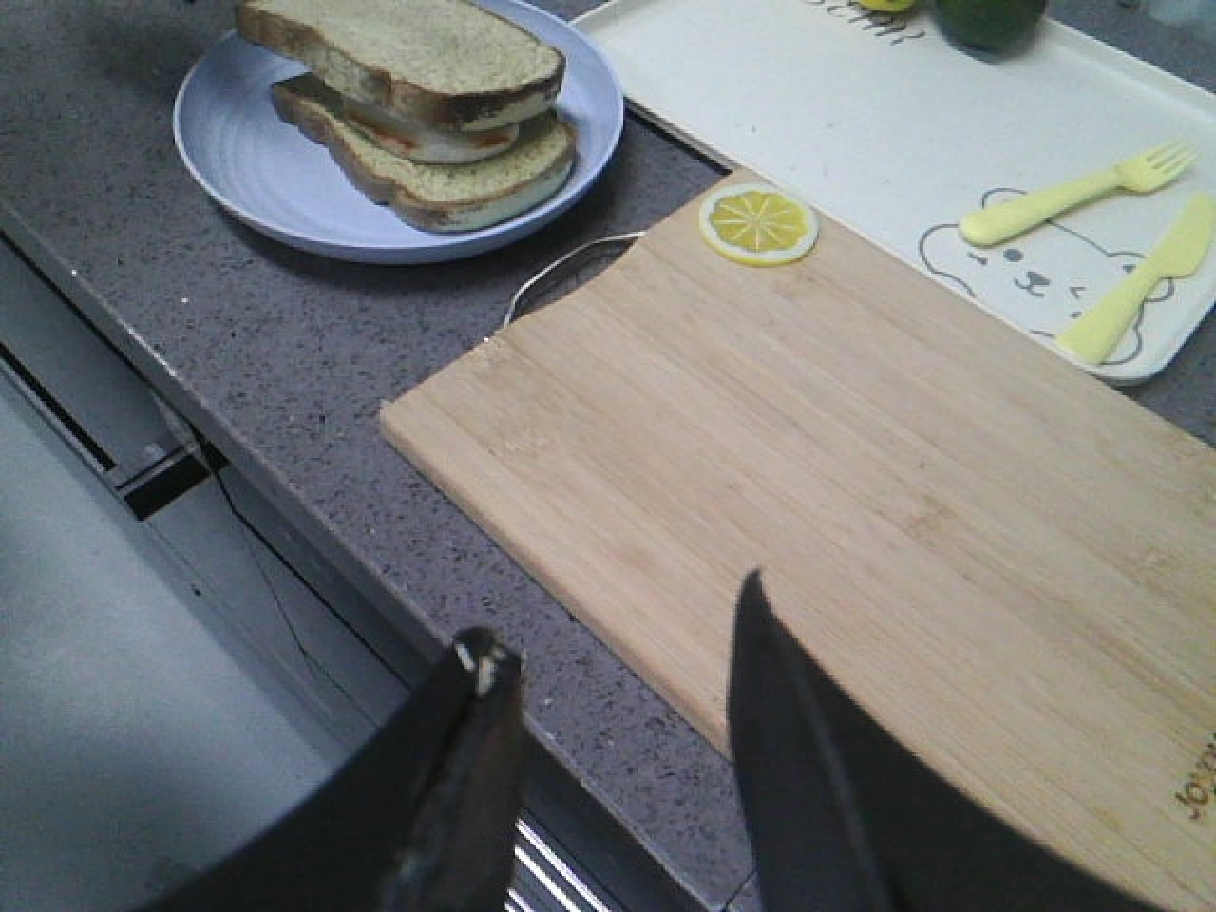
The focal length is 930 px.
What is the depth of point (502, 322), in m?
0.436
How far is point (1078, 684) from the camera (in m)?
0.324
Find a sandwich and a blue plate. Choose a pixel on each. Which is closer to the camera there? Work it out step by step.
Sandwich: at (428, 95), depth ≈ 42.4 cm
Blue plate: at (251, 160), depth ≈ 48.6 cm
Depths: 42.4 < 48.6
Answer: sandwich
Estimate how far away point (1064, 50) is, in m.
0.595
